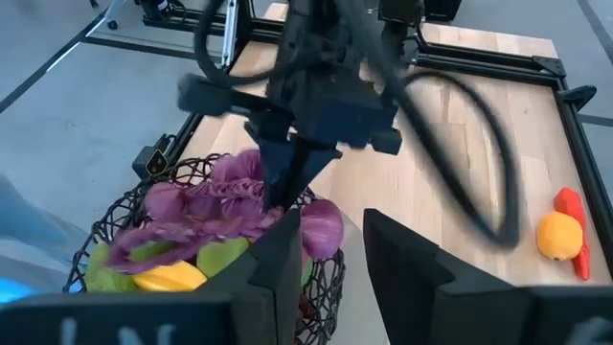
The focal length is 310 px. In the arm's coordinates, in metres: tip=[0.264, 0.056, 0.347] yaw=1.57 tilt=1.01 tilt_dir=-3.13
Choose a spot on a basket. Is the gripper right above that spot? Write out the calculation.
Basket: pixel (318, 310)
Spot straight below the gripper: below the picture
Gap right in the picture: about 0.003 m
Gap up in the picture: about 0.041 m
Picture right, in the arm's axes = (cos(yaw), sin(yaw)) = (cos(1.57), sin(1.57)) = (0.001, 1.000)
Picture up, in the arm's axes = (-sin(yaw), cos(yaw)) = (-1.000, 0.001)
Move = gap right * picture right + gap up * picture up = 0.003 * (0.001, 1.000) + 0.041 * (-1.000, 0.001) = (-0.041, 0.003) m
New position = tip + move = (0.264, 0.056) + (-0.041, 0.003) = (0.223, 0.059) m
Distance to move = sqrt((-0.041)^2 + 0.003^2) = 0.041 m
Lined up (within 0.02 m)? 0.041 >= 0.02, so no
